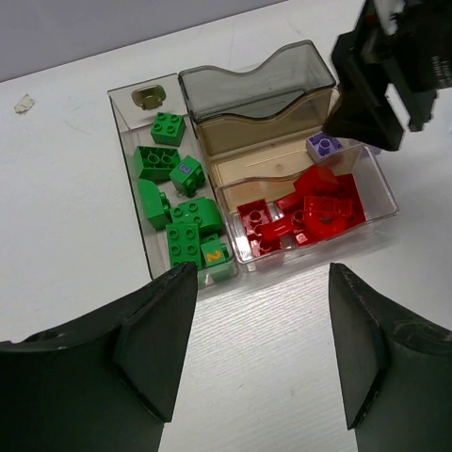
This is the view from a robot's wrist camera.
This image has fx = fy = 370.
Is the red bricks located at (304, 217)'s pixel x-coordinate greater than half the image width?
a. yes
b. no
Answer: a.
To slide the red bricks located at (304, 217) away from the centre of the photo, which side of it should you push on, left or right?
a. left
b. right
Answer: a.
